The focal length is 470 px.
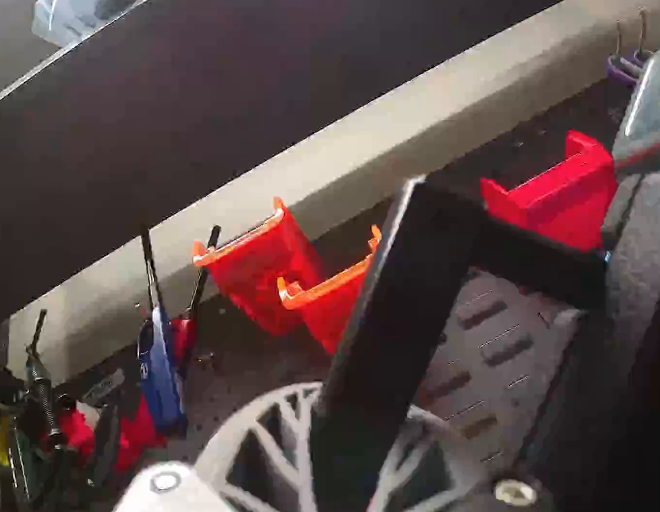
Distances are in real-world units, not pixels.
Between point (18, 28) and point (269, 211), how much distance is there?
0.750 m

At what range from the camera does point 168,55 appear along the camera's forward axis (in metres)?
0.573

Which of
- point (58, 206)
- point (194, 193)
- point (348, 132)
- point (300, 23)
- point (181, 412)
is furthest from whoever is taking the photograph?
point (348, 132)

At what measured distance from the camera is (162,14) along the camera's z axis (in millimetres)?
534

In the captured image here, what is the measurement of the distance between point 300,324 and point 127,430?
0.244 m

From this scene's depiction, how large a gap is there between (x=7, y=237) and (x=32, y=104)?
8.88 inches

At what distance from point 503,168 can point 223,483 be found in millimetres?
594

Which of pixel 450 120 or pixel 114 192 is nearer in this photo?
pixel 114 192

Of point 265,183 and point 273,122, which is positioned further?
point 265,183

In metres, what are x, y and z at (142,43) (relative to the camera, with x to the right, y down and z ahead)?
(-0.228, -0.258, 0.549)

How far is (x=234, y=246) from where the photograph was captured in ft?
1.517

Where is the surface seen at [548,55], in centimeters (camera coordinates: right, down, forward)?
(41.7, -38.4, 85.5)

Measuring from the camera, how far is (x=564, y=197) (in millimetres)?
404

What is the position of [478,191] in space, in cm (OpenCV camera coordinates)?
(19.1, -8.2, 59.3)

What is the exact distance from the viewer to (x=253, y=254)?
18.27 inches

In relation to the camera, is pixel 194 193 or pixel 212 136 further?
pixel 194 193

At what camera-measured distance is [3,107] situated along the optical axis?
20.94 inches

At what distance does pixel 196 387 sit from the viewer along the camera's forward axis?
1.914 feet

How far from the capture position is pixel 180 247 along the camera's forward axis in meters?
0.911

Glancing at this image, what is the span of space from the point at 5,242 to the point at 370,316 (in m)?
0.752

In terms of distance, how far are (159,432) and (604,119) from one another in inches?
25.72

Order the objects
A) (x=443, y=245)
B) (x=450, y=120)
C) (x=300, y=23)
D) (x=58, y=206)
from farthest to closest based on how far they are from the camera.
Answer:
(x=450, y=120), (x=58, y=206), (x=300, y=23), (x=443, y=245)

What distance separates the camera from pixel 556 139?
596mm
